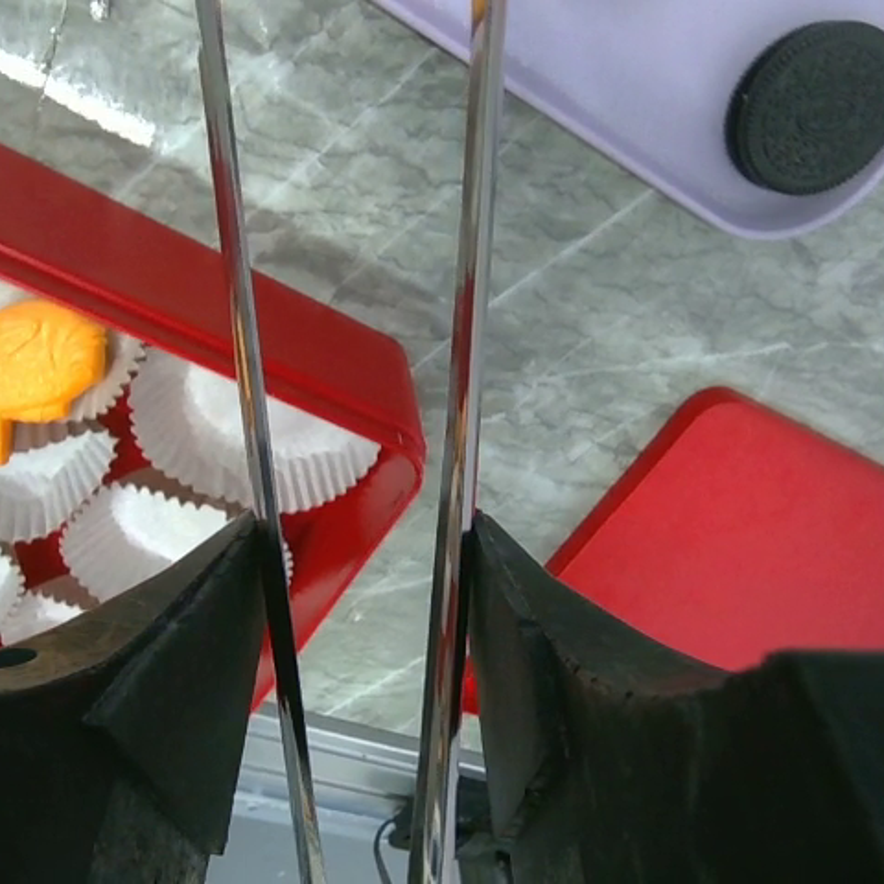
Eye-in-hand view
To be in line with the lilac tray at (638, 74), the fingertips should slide 74 mm to the right.
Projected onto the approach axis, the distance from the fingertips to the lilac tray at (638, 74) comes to 129 mm.
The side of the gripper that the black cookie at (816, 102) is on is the right.
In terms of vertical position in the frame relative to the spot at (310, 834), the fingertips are further up.
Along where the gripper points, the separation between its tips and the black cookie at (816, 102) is 120 mm.
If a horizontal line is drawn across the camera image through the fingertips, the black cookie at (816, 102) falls above it.
